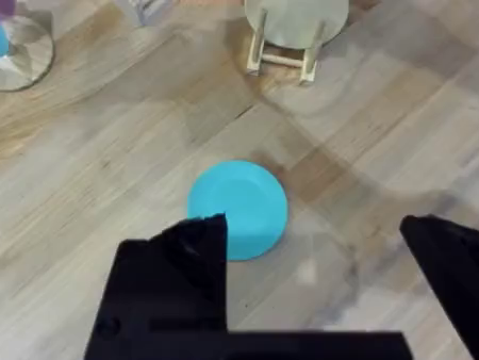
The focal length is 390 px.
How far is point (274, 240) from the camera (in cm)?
43.5
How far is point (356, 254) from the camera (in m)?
0.442
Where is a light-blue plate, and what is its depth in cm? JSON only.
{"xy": [237, 191], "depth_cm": 44.9}
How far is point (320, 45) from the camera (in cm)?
47.2
